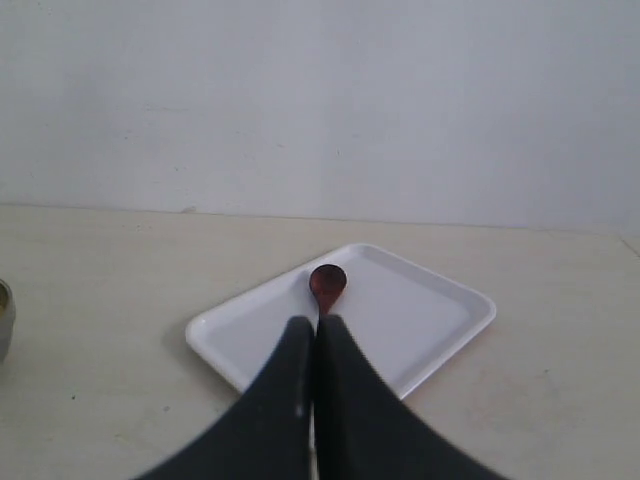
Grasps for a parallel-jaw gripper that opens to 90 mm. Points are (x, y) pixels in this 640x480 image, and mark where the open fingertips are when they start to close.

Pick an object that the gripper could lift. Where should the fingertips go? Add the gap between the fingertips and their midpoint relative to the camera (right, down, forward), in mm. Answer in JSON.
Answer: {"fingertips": [[299, 290], [354, 296]], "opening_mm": 58, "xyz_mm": [9, 78, 511]}

